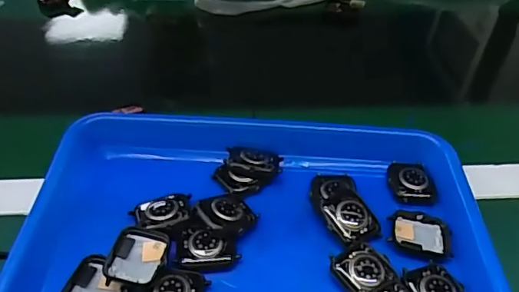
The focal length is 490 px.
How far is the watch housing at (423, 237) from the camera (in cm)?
36.8
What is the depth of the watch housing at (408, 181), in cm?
40.5
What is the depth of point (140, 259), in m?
0.323
